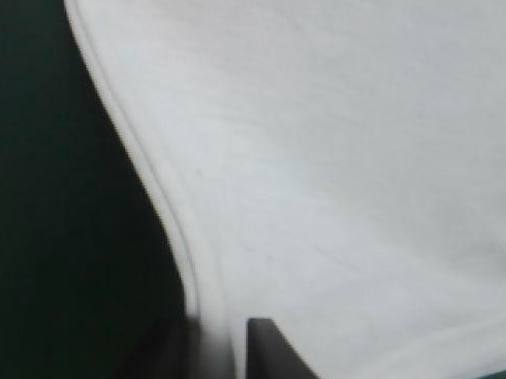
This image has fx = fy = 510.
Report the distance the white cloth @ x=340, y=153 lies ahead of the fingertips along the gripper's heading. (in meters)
about 0.069 meters
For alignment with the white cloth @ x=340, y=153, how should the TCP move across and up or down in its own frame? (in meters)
0.042 meters to the right, 0.032 meters up
